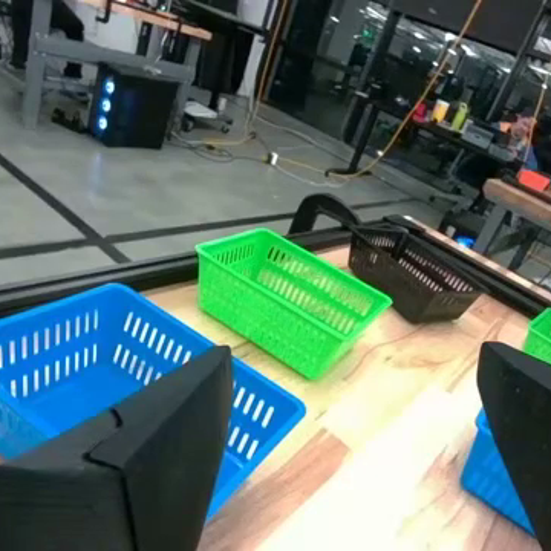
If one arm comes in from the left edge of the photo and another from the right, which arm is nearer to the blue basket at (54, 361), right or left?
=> left
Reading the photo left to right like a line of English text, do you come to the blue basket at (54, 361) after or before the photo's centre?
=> before
